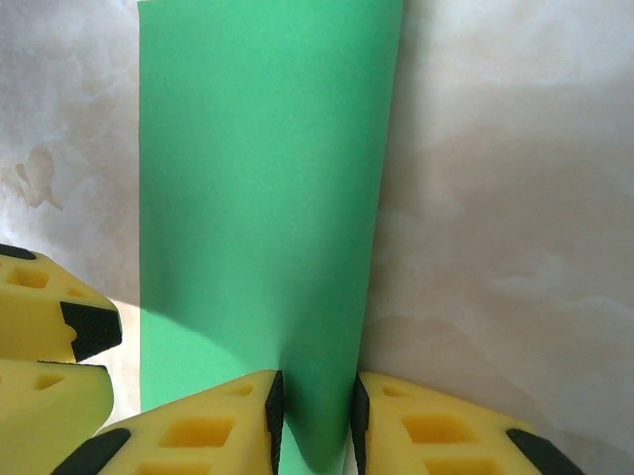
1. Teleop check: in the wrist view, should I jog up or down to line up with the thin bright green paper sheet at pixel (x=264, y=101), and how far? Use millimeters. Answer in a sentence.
On the wrist cam picture, the thin bright green paper sheet is away from where the fingers aim, vertically, by 63 millimetres up.
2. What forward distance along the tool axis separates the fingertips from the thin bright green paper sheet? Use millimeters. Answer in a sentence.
For the fingertips to be even with the thin bright green paper sheet, the arm must advance 24 millimetres.
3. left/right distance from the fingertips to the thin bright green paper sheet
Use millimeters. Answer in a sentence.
Taken left-right from the claw, the thin bright green paper sheet is located 12 millimetres left.
